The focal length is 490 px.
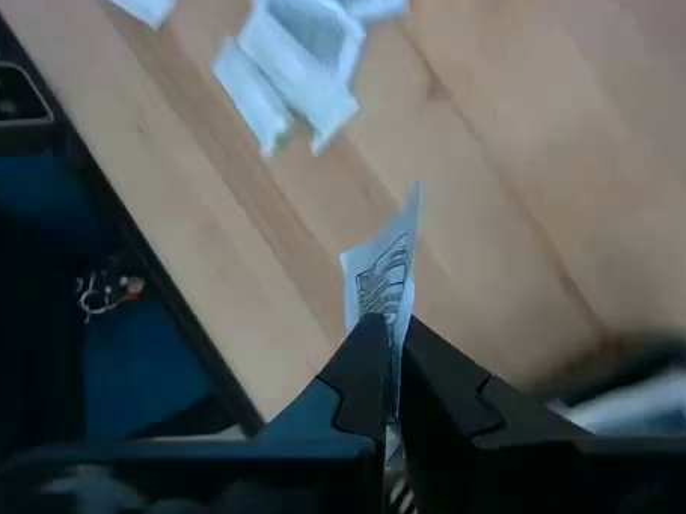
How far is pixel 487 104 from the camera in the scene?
185mm

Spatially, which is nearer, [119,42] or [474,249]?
[474,249]

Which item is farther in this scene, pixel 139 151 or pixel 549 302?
pixel 139 151

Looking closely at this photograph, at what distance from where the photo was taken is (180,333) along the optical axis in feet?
0.949

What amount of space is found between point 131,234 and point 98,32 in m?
0.111

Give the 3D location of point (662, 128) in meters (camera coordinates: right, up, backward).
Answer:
(0.106, 0.043, -0.161)

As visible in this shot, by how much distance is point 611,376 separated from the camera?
183mm

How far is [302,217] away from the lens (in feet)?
0.769

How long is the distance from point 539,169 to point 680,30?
0.195 ft

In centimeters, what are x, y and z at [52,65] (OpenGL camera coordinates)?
(-17.1, 11.2, -29.1)

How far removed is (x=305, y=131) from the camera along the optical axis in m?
0.223

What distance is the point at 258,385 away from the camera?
0.272 metres

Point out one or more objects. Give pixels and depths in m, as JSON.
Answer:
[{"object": "packet", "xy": [385, 267], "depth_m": 0.116}]

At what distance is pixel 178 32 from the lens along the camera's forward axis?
9.58 inches

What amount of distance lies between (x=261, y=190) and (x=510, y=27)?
13.0 centimetres

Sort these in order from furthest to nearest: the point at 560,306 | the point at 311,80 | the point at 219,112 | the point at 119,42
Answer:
the point at 119,42, the point at 219,112, the point at 311,80, the point at 560,306

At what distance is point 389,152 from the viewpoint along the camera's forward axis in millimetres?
207

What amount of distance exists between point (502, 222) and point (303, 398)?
144mm
